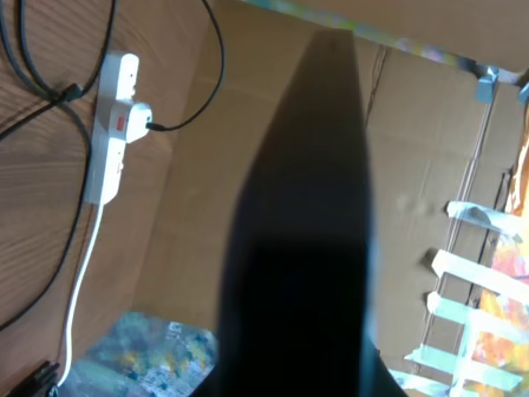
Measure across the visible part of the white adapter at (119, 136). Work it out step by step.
Real span ≈ 20.4 cm
Endpoints: (111, 199), (131, 54)
Span in pixels = √((131 - 111)² + (199 - 54)²) = 146 px
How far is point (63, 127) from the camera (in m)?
0.421
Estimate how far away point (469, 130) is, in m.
0.991
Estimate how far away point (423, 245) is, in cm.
99.7
